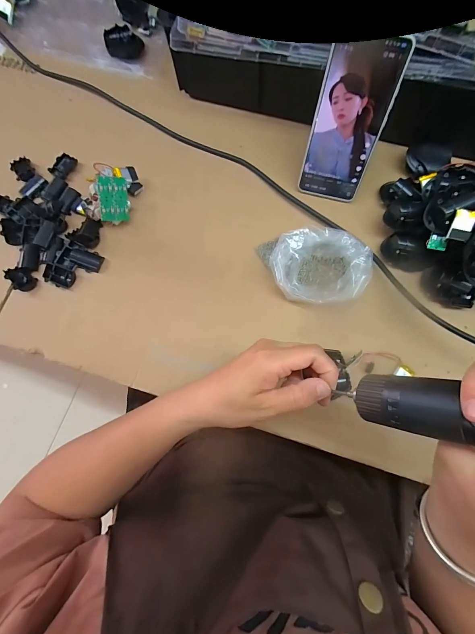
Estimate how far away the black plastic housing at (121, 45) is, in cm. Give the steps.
Edges: (104, 43), (144, 43)
Physical span ≈ 6.5 cm
Span in the image = 144 − 104 = 40 px
Focal length ≈ 300 px
Distance = focal length × physical span / span in the image = 300 × 6.5 / 40 = 48.8 cm
